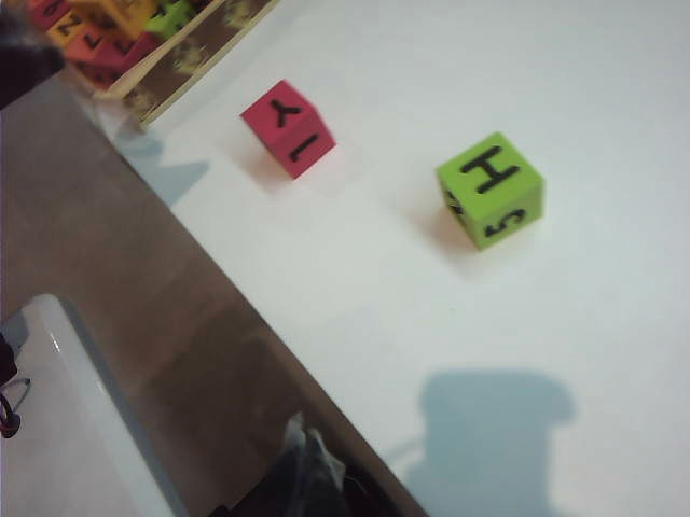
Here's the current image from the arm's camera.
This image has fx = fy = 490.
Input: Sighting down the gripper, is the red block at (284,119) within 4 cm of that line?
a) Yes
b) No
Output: b) No
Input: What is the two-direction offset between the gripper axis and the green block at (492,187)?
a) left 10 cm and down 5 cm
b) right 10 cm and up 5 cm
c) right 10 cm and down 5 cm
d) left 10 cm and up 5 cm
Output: c) right 10 cm and down 5 cm
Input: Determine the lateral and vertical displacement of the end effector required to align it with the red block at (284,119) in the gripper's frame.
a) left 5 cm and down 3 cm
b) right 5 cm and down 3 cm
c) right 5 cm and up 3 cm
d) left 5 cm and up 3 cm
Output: a) left 5 cm and down 3 cm
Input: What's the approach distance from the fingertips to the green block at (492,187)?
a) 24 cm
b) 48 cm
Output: a) 24 cm
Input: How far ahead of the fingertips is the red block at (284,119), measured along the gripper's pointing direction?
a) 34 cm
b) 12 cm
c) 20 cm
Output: a) 34 cm
